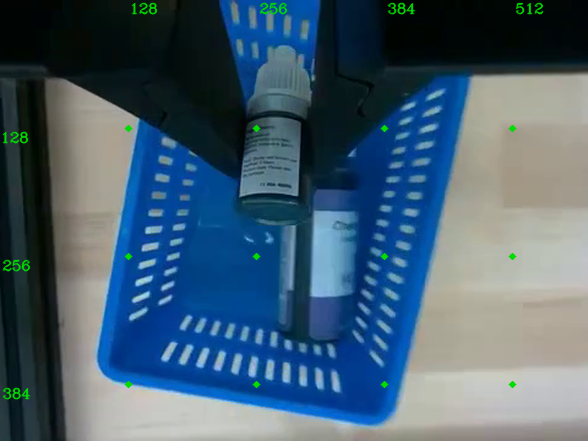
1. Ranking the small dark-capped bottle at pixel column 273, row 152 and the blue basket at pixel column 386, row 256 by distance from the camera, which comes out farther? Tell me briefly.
I think the blue basket.
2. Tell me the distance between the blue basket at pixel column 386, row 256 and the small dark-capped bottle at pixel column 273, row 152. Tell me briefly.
It comes to 10.1 centimetres.
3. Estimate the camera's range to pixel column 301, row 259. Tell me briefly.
Maybe 17.3 centimetres.
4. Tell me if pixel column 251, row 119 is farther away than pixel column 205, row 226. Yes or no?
no
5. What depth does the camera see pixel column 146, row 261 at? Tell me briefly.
It's about 16.6 centimetres away.
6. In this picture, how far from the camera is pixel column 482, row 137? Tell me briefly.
Looks like 20.6 centimetres.
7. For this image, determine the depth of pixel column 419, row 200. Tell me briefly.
Approximately 15.6 centimetres.
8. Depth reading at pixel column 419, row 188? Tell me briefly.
Its depth is about 15.8 centimetres.
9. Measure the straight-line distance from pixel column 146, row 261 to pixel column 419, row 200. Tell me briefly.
Around 11.3 centimetres, point to point.
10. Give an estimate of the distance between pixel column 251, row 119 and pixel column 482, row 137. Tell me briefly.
Around 15.6 centimetres.
